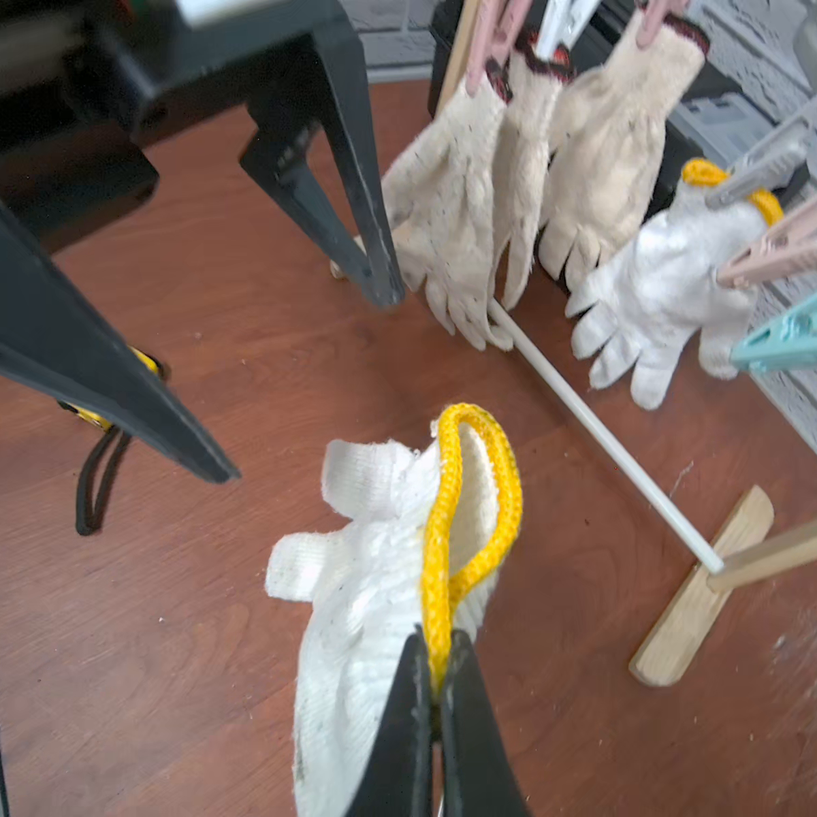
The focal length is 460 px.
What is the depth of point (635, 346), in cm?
40.5
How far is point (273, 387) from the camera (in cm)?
37.7
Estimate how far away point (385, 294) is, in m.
0.178
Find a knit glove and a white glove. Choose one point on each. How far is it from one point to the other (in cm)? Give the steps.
Knit glove: at (612, 109), depth ≈ 35.5 cm
White glove: at (653, 296), depth ≈ 36.0 cm
Difference in the image plane ≈ 13.8 cm
Depth difference = 36.0 − 35.5 = 0.5 cm
Total distance = √(difference in the image plane² + depth difference²) = √(13.8² + 0.5²) = 13.8 cm
